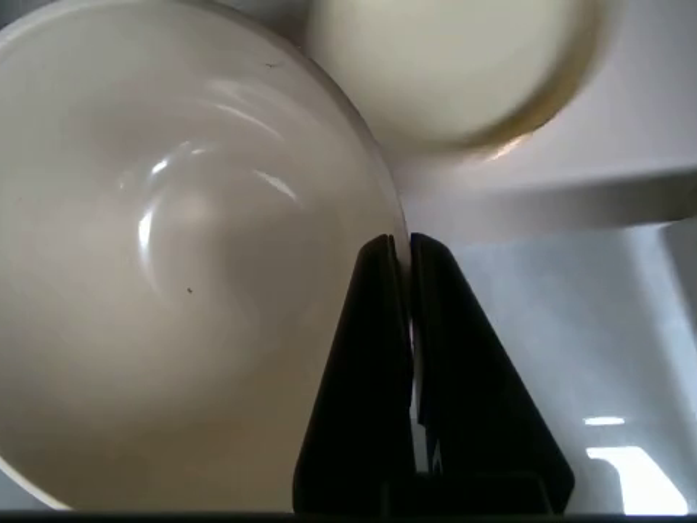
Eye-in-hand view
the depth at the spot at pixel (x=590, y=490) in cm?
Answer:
59.8 cm
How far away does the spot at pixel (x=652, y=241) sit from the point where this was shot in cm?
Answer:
57.5 cm
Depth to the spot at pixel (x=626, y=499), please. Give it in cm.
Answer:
58.5 cm
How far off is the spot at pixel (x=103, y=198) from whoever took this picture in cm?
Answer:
17.4 cm
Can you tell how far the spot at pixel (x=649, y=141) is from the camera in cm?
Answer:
23.6 cm
